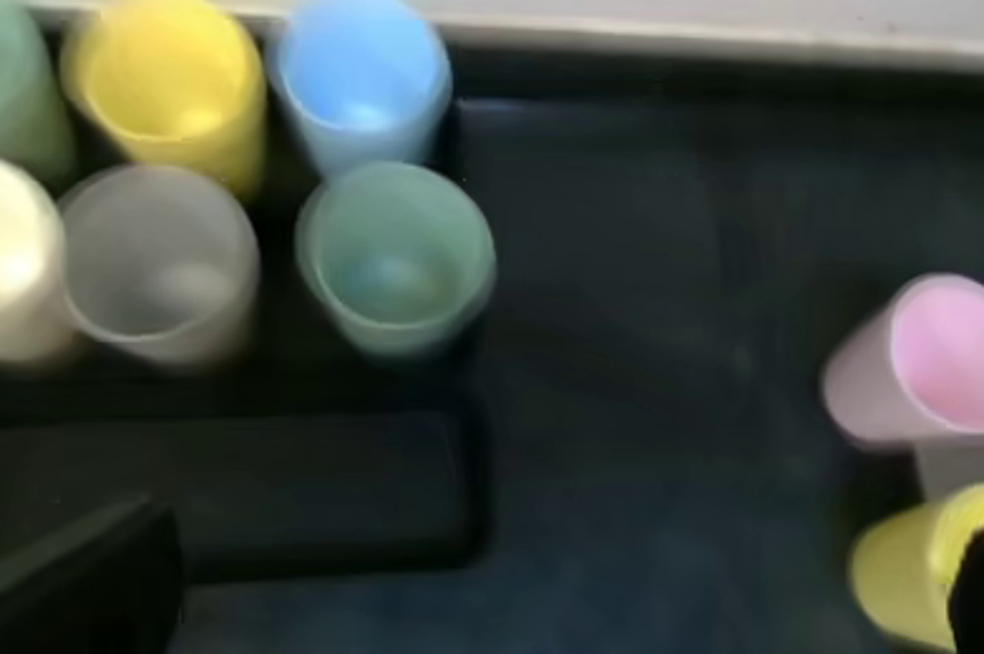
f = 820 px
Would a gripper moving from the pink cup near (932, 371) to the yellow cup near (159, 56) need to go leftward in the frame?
yes
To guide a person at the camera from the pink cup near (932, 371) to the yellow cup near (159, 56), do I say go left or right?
left
